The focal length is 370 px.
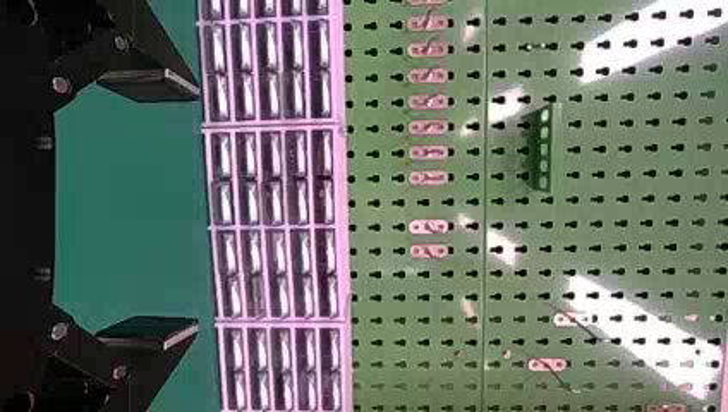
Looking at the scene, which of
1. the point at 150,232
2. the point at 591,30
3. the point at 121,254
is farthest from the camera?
the point at 591,30

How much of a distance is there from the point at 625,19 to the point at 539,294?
55.8 centimetres

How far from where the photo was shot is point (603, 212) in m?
0.737

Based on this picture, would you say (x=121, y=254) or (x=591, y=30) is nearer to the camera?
(x=121, y=254)

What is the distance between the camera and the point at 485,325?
2.543 feet

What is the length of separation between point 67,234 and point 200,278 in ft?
0.854

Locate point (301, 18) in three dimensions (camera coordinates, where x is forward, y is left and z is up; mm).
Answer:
(580, 102, 301)

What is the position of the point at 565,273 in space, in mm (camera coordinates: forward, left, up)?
(758, -411, -132)

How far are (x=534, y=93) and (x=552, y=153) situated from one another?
14.0cm

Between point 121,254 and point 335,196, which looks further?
point 335,196

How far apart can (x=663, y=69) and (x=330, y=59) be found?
2.098ft

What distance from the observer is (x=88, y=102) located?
0.376m

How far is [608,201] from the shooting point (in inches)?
28.94

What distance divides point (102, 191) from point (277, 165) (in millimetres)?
258

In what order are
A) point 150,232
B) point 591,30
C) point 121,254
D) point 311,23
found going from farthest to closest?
point 591,30 → point 311,23 → point 150,232 → point 121,254

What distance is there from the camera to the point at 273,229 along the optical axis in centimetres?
61.4

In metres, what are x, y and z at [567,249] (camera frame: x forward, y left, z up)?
(0.753, -0.411, -0.082)

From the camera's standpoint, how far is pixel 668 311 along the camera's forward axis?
75.2 cm

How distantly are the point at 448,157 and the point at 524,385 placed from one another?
20.17 inches

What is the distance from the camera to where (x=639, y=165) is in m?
0.725

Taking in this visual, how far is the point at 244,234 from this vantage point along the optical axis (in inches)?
24.43

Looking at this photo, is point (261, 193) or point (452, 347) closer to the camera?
point (261, 193)

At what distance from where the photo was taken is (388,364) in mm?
795
